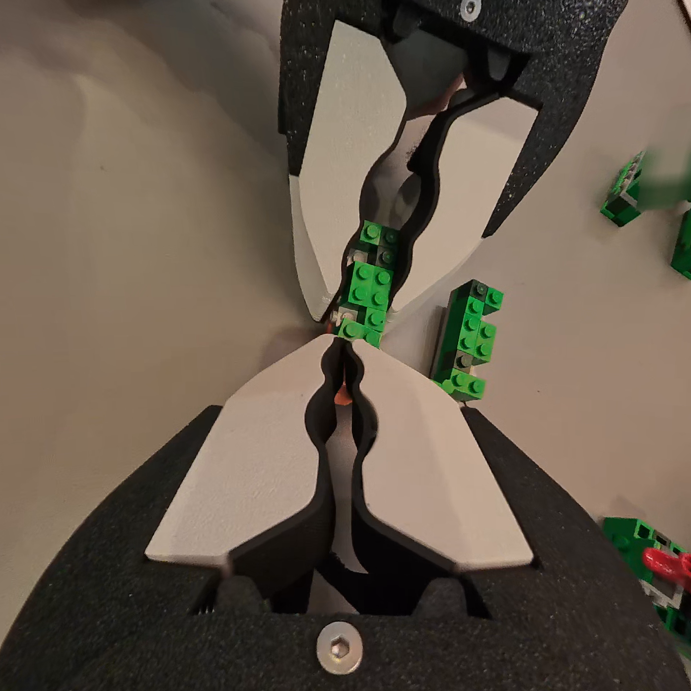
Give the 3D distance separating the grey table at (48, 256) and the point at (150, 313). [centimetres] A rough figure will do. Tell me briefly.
roughly 4 centimeters
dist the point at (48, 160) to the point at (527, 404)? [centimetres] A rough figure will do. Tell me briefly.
Around 23 centimeters.
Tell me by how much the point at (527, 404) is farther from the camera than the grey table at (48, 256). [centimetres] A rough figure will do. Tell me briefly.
Roughly 3 centimeters.
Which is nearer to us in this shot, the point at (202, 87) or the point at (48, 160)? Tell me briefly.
It's the point at (48, 160).
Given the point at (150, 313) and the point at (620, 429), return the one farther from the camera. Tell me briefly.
Farther: the point at (620, 429)
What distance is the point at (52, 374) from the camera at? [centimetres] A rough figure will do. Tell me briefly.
It's about 14 centimeters away.
